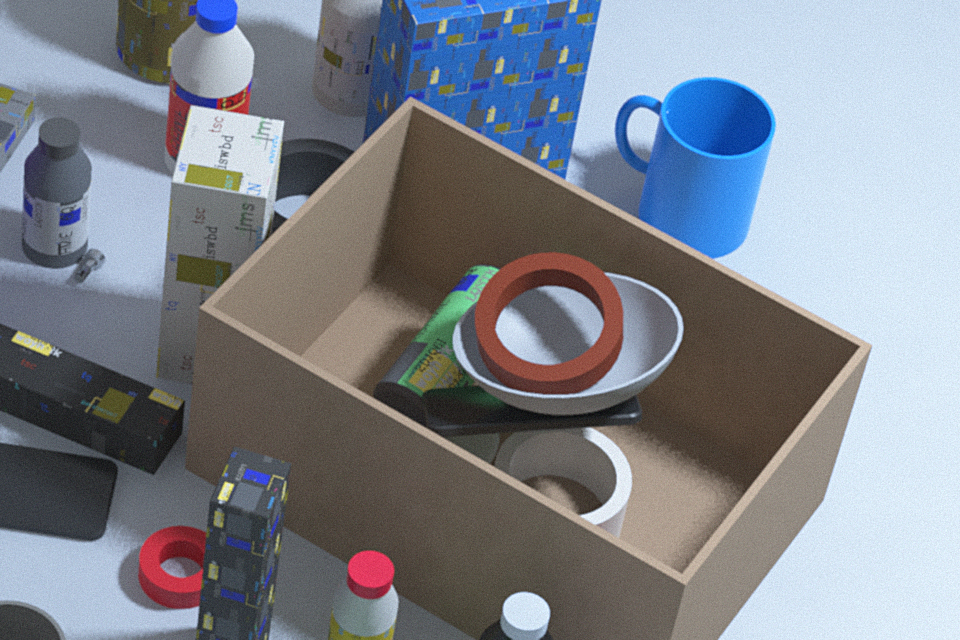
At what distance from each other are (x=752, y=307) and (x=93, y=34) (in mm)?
628

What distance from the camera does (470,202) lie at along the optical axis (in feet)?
7.971

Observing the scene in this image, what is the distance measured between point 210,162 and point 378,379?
0.243 meters

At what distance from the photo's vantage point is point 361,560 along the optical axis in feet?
7.204

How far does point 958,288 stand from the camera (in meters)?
2.583

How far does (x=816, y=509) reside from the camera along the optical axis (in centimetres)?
241.5

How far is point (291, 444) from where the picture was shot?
7.488ft

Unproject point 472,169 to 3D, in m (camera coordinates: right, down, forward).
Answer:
(-0.005, -0.108, 2.407)

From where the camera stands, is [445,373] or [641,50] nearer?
[445,373]

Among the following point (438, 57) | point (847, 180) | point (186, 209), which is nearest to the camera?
point (186, 209)

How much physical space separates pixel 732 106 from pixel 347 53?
298 mm

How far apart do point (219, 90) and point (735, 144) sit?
15.89 inches

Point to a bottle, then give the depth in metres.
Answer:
(56,197), 2.426 metres

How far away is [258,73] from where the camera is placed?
2647 mm

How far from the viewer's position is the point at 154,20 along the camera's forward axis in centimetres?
257.2

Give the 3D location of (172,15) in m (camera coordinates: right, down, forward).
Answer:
(-0.235, -0.233, 2.566)

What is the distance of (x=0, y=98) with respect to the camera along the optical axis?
8.373ft

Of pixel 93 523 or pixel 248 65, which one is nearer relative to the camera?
pixel 93 523
